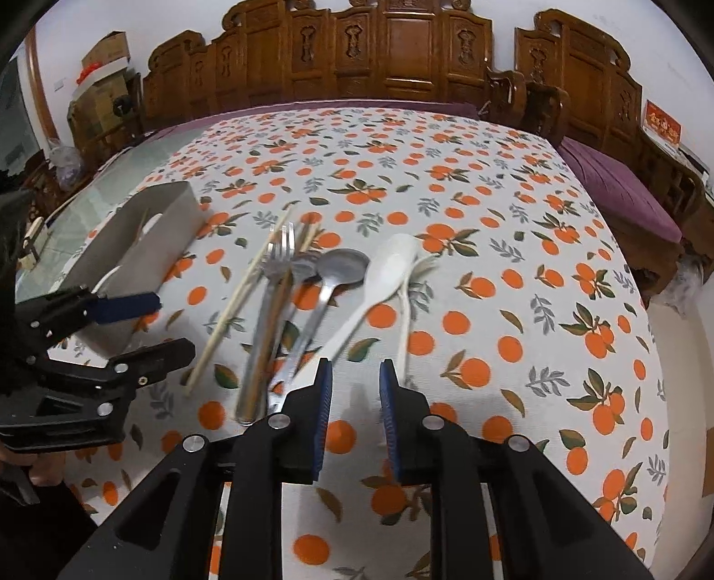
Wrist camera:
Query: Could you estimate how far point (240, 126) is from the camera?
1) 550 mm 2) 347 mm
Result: 1)
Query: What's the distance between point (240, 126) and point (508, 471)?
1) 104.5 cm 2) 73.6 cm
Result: 2)
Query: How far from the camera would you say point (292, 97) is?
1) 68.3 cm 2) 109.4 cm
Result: 2)
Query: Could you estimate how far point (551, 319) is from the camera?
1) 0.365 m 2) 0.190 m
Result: 2)
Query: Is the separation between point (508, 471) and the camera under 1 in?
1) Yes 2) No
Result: 2)
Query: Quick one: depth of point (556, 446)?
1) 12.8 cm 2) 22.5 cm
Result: 1)
